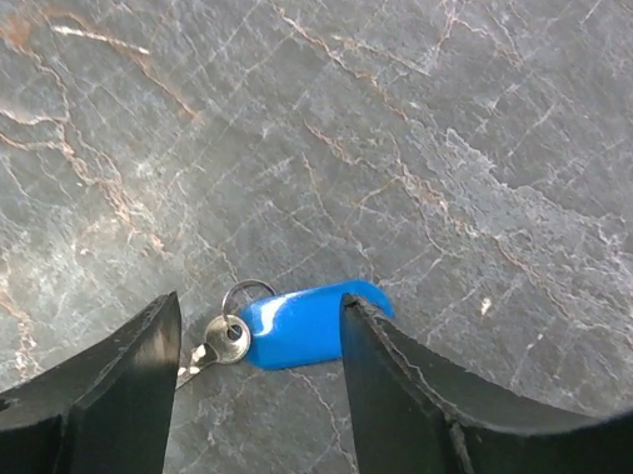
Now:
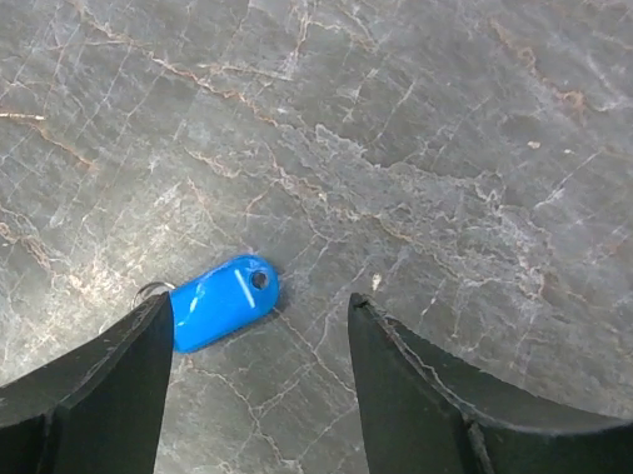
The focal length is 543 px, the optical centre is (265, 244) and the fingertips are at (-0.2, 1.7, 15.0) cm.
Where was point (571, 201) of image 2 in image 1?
out of view
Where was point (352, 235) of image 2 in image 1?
[468, 252]
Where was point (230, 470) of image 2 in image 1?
out of view
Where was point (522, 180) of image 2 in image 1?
out of view
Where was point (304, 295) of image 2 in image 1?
[409, 306]
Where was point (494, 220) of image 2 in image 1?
[612, 265]
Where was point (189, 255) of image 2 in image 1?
[291, 238]
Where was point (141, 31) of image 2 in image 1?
out of view
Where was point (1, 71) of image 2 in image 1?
out of view
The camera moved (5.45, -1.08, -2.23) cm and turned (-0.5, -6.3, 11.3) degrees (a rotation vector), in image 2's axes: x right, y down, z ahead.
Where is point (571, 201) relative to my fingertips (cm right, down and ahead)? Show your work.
In image 1: out of view, so can't triangulate
Estimated depth ≈ 18.8 cm
Right of the camera = (x − centre x) × depth ÷ focal length = (571 − 265) × 18.8 ÷ 543 = 10.6 cm
Down from the camera = (y − centre y) × depth ÷ focal length = (201 − 244) × 18.8 ÷ 543 = -1.5 cm
Offset = (right, down, depth) − fingertips = (10.6, -1.5, 18.8) − (-0.2, 1.7, 15.0) = (10.8, -3.2, 3.8) cm
Between the fingers? no
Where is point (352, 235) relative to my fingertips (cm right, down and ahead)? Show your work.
In image 1: (468, 252)
Lens distortion: small
Corrected for the turn = (468, 252) rotated by (0.5, 6.3, -11.3) degrees = (536, 200)
Disparity in x = 536 − 352 = 184 px
Pixels from centre = 536 − 265 = 271 px
Depth = (focal length × move right − pixels from centre × move ahead) ÷ disparity = (543 × 5.45 − 271 × (-2.23)) ÷ 184 = (2959.35 − (-604.33)) ÷ 184 = 3563.68 ÷ 184 = 19.4 cm
Right of the camera = (x − centre x) × depth ÷ focal length = (352 − 265) × 19.4 ÷ 543 = 3.1 cm
Down from the camera = (y − centre y) × depth ÷ focal length = (235 − 244) × 19.4 ÷ 543 = -0.3 cm
Offset = (right, down, depth) − fingertips = (3.1, -0.3, 19.4) − (-0.2, 1.7, 15.0) = (3.3, -2.0, 4.4) cm
Between the fingers? no
